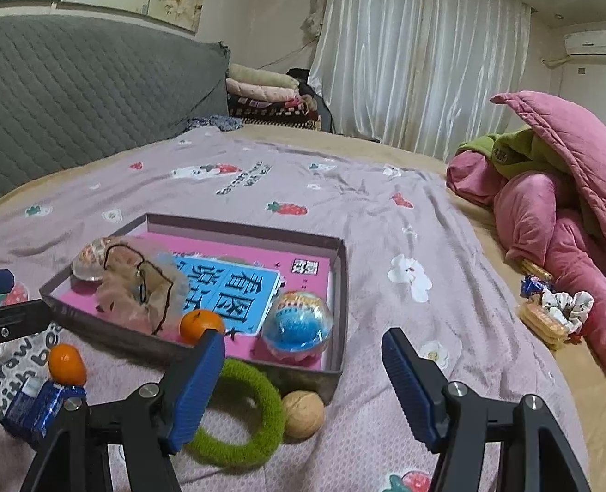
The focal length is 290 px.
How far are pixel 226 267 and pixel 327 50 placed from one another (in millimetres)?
2709

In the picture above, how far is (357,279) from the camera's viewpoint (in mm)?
345

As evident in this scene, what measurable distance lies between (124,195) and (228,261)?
30.3cm

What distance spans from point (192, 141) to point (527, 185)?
101.2 cm

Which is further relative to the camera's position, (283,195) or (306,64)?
(306,64)

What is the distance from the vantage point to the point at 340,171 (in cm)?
75.8

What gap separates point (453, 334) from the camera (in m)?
0.267

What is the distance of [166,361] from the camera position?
0.189 m

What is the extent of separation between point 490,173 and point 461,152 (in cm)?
20.7

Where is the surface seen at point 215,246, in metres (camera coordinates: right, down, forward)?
(-0.119, 0.000, 0.376)

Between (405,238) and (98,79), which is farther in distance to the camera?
(98,79)

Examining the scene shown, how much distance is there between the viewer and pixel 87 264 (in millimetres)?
235

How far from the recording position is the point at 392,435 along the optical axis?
163 mm

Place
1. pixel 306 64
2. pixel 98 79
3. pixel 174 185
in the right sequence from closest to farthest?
pixel 174 185
pixel 98 79
pixel 306 64

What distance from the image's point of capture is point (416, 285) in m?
0.346

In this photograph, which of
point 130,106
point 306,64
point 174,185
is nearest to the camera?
point 174,185

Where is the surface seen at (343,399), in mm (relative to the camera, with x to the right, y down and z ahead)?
(30, 113, 185)

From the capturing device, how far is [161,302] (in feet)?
0.723

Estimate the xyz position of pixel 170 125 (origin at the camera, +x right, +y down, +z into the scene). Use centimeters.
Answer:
(-63.5, -58.5, 117.5)

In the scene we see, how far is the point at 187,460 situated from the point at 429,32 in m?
3.173

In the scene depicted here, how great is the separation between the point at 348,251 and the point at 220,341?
1.040ft

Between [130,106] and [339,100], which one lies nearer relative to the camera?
[130,106]

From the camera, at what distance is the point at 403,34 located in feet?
6.738
